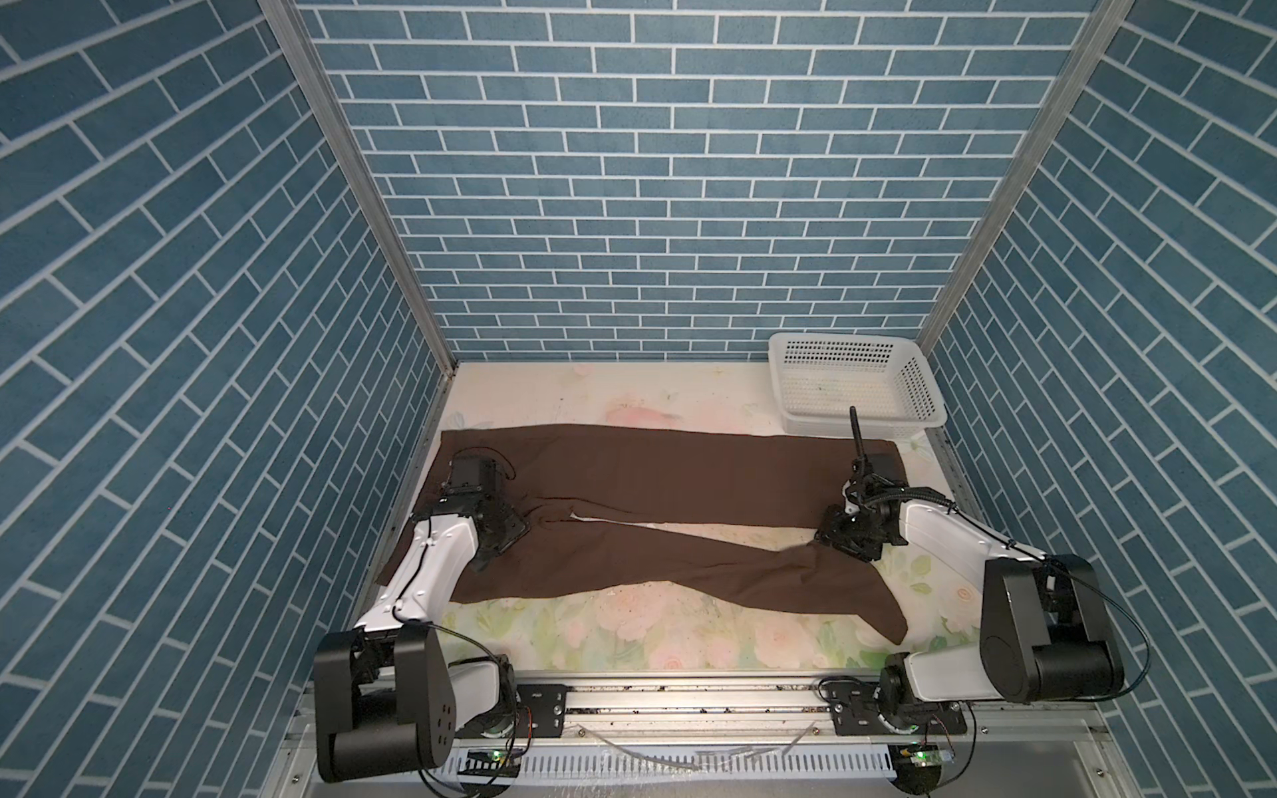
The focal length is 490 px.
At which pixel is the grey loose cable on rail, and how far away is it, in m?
(814, 725), 0.743 m
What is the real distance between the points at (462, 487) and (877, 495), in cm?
58.9
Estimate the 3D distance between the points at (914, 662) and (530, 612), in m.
0.599
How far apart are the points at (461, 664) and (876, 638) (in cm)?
65.9
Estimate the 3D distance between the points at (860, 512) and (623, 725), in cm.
49.4
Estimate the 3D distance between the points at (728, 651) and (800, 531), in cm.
26.2
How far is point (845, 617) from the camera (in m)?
0.851
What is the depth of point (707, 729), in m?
0.744
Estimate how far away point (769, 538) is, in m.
0.942
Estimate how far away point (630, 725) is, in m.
0.742
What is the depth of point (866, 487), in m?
0.743
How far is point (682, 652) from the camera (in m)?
0.812
